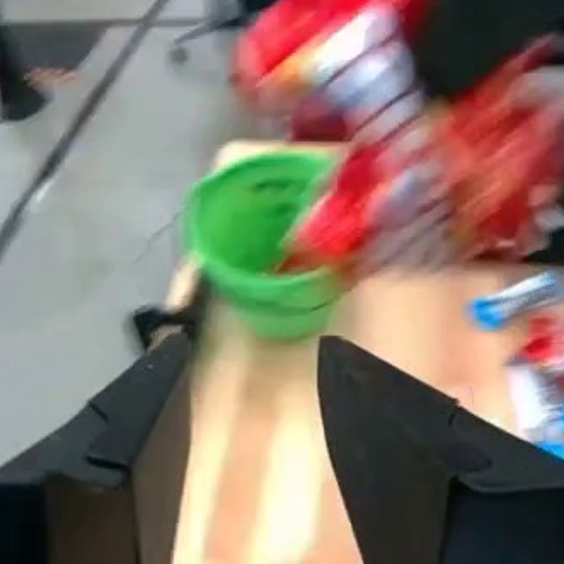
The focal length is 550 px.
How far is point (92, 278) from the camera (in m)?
1.789
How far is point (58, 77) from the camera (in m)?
2.682
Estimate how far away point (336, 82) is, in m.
0.101
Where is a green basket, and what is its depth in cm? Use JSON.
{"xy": [253, 198], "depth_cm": 56.2}
